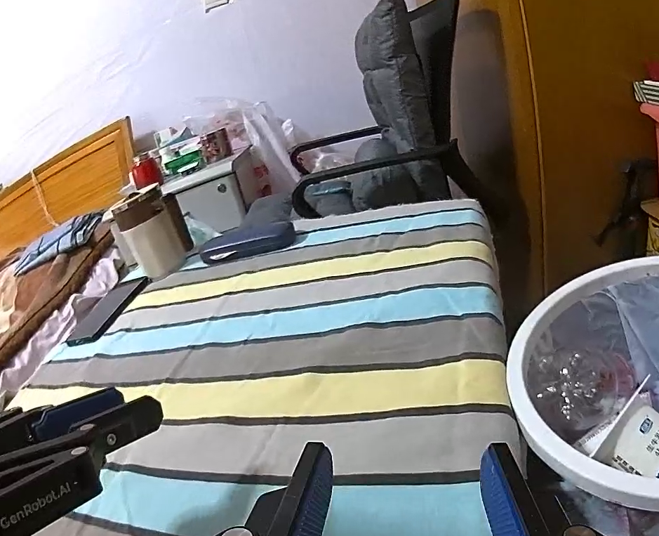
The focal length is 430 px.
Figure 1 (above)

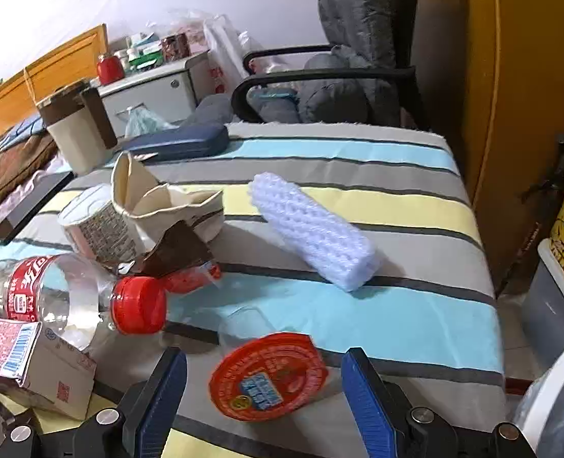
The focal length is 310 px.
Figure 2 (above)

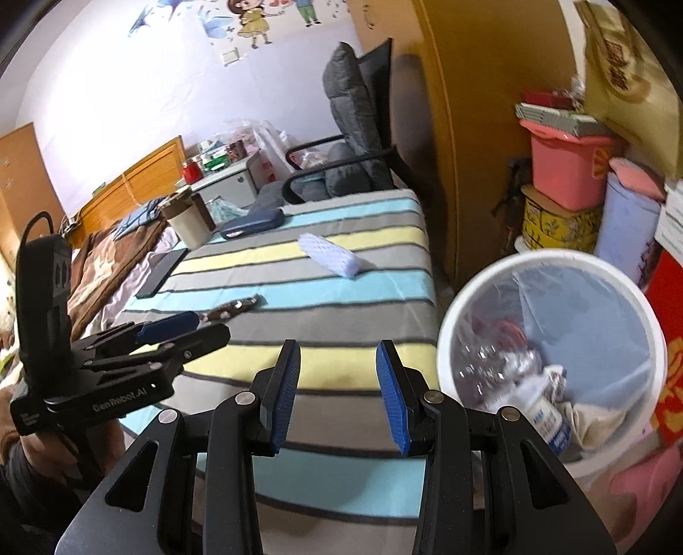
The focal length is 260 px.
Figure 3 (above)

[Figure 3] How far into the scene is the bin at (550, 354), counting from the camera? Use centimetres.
25.6
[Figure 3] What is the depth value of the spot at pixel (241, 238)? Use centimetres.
50.0
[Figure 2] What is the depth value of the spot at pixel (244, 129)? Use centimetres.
39.1
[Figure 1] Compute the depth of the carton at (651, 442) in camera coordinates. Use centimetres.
16.8
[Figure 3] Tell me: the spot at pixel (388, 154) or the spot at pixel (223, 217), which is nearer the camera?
spot at pixel (388, 154)
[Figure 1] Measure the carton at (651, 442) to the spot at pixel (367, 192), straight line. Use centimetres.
61.5
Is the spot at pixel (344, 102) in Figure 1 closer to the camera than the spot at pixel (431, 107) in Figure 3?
no
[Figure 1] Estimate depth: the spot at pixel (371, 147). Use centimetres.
88.4
